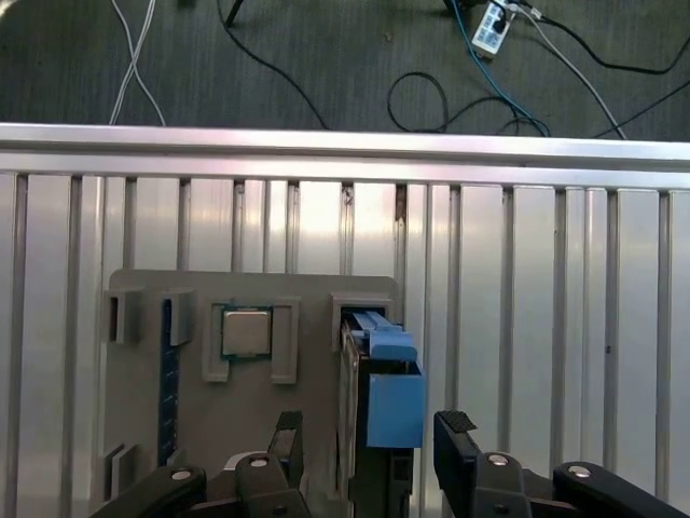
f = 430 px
- Looking at this photo, what's the depth of the surface at (x=396, y=385)? Round it. Tell me briefly.
- Depth: 16 cm.
- Depth reading at the grey holder at (x=270, y=286)? Round it. Answer in a sentence.
- The grey holder at (x=270, y=286) sits about 30 cm away.
- Could you estimate how far the surface at (x=392, y=151) is from the camera? Round it. Tell me briefly.
- About 32 cm.
